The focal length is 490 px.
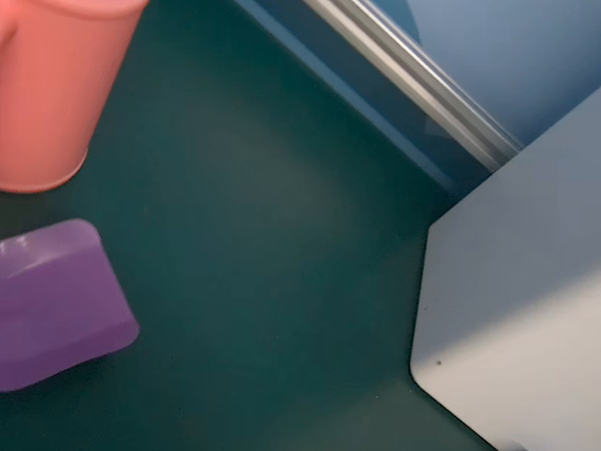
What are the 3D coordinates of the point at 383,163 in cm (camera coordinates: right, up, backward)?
(7.8, 5.6, -52.3)

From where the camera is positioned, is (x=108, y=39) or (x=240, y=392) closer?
(x=108, y=39)

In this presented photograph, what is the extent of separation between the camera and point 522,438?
375 mm

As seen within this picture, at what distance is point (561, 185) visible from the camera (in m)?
0.359

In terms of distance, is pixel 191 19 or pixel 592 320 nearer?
pixel 592 320

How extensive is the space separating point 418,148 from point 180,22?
0.284 meters

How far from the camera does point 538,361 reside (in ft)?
1.088

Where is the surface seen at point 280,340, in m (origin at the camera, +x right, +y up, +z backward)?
(-0.016, -0.071, -0.317)

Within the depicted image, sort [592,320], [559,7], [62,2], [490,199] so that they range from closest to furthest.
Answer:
[62,2] → [592,320] → [490,199] → [559,7]

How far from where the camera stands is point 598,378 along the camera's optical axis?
1.073 feet

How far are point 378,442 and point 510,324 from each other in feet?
0.354

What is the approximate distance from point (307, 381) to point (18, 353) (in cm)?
17.7

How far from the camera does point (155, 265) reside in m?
0.285

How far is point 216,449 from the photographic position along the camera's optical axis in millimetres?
250

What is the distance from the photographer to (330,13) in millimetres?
462

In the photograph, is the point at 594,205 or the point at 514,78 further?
the point at 514,78

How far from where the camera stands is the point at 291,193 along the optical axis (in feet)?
1.326

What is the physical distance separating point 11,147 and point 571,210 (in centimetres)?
32.7

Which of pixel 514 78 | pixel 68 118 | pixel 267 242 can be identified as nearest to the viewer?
pixel 68 118

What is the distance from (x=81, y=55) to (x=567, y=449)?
1.283 ft

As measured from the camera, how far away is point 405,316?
0.413 m

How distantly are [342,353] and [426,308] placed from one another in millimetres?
86

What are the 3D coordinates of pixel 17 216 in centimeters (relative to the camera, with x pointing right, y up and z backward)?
(-15.5, 0.4, -24.5)
